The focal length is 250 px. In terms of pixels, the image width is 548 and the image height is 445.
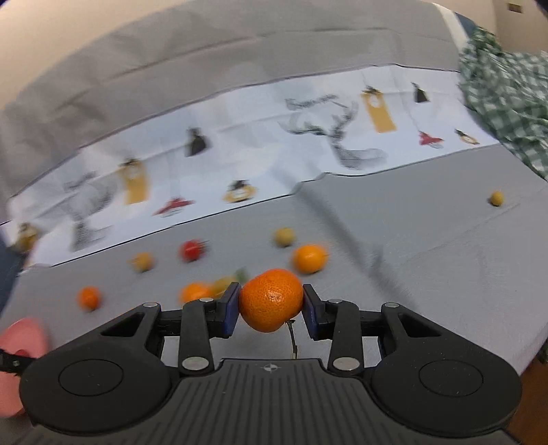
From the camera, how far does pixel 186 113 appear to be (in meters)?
0.521

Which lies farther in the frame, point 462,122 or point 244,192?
point 462,122

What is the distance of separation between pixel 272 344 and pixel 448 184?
40.3 cm

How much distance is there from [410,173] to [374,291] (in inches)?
11.19

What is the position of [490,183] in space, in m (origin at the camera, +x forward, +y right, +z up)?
(0.362, 0.431, 0.092)

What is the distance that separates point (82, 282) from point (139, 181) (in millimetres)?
272

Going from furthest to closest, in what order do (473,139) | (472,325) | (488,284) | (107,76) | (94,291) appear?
(473,139) > (107,76) > (94,291) > (488,284) > (472,325)

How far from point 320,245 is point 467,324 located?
0.214 metres

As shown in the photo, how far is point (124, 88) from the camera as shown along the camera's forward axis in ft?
1.489

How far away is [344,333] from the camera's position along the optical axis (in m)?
0.073

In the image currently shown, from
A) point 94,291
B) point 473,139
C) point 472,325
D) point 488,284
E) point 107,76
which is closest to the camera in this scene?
point 472,325

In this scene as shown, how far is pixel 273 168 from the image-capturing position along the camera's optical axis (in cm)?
51.2

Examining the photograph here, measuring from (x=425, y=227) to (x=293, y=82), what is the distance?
44.8 cm

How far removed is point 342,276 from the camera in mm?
292

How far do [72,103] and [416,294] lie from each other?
2.515 ft

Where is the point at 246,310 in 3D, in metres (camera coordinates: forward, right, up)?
(0.120, -0.012, -0.039)

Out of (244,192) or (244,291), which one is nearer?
(244,291)

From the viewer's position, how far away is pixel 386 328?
0.077m

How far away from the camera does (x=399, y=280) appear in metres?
0.267

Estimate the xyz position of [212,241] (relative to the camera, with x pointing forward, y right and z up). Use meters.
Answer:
(0.389, -0.092, -0.019)

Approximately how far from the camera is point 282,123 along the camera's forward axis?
21.88 inches

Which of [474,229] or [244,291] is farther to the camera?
[474,229]

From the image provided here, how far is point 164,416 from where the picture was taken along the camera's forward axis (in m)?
0.038
